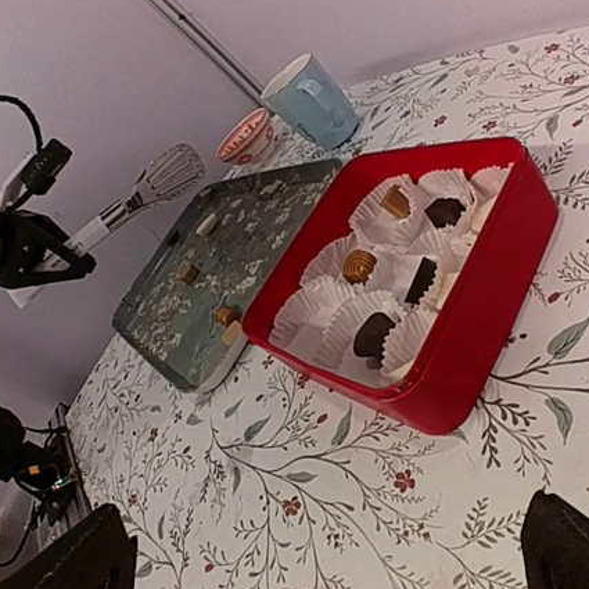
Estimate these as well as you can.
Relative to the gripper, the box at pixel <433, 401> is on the right.
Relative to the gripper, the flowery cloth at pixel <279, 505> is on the left.
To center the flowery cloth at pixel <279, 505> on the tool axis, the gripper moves 1 inch to the left and 7 inches down.
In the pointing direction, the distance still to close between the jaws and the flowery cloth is 6 inches.
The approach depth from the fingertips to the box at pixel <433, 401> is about 5 inches.
